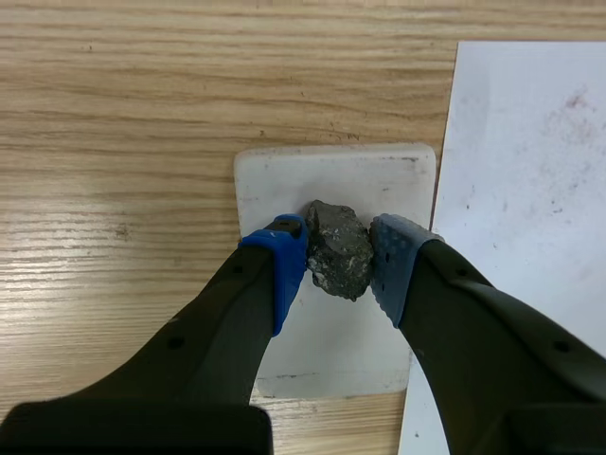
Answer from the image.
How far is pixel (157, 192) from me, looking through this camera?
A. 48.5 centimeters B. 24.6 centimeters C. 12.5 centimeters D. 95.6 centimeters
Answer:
C.
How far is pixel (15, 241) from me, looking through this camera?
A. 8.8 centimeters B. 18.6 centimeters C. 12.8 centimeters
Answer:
C.
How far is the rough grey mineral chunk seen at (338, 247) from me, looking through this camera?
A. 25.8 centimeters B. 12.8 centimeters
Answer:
B.
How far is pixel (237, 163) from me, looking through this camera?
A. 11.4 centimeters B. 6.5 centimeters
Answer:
A.
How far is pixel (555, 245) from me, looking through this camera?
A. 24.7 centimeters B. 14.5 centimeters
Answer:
B.
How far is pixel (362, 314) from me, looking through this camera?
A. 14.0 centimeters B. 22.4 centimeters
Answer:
A.
